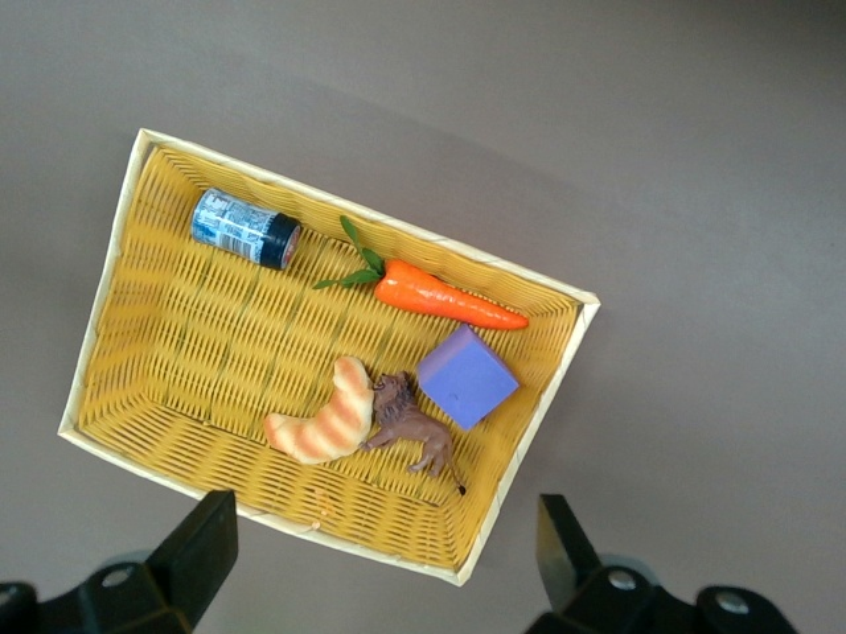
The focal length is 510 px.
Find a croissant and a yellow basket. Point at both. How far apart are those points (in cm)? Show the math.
Croissant: pixel (327, 436), depth ≈ 47.1 cm
Yellow basket: pixel (204, 342), depth ≈ 49.0 cm
Gap across the image ≈ 14.9 cm
Depth gap = 49.0 − 47.1 = 1.9 cm
Distance = √(gap across the image² + depth gap²) = √(14.9² + 1.9²) = 15.0 cm
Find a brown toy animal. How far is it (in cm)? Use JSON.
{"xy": [401, 419], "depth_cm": 47.5}
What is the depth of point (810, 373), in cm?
50.2
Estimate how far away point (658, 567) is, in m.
0.538
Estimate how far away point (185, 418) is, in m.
0.502
